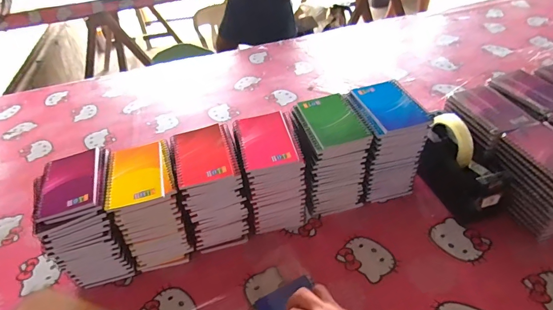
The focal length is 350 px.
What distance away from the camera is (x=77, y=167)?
1.771ft

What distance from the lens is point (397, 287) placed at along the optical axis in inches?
20.59

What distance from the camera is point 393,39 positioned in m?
1.15

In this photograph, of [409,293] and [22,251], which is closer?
[409,293]

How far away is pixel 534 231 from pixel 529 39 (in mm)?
720

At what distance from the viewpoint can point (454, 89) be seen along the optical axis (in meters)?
0.90

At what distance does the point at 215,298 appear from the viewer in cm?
52.9

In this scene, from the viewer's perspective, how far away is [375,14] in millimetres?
2669

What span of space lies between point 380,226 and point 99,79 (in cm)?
99.2

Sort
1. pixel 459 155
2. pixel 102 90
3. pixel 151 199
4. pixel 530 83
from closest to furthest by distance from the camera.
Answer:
pixel 151 199 < pixel 459 155 < pixel 530 83 < pixel 102 90

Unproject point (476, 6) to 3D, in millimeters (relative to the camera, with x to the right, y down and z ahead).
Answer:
(713, -528, 1287)

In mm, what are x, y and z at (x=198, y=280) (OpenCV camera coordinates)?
(-127, 204, 552)

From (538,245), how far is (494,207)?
0.08 m

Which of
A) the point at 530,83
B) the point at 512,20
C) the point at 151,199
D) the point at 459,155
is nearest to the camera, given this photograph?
the point at 151,199

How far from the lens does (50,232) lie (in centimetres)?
47.1

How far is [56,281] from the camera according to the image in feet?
1.87

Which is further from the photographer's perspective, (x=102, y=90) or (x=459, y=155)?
(x=102, y=90)

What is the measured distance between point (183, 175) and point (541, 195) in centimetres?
54.2

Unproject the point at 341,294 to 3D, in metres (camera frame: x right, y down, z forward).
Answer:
(0.097, 0.209, 0.517)

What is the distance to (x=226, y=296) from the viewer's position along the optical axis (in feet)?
1.74

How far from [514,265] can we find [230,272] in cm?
43.7

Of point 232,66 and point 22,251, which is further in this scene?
point 232,66

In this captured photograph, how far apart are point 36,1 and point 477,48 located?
91.49 inches
